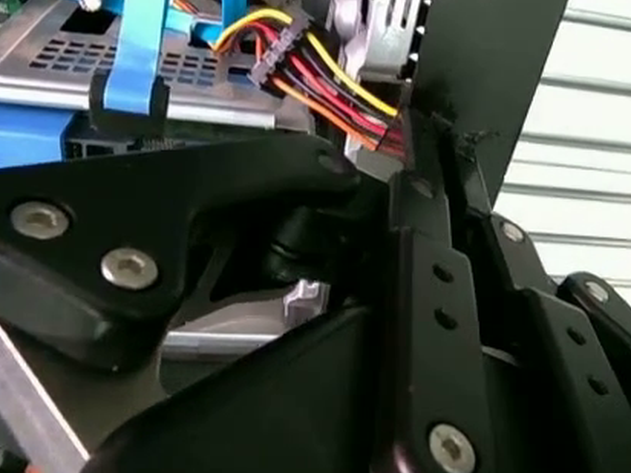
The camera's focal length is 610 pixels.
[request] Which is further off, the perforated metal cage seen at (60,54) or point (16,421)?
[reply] perforated metal cage seen at (60,54)
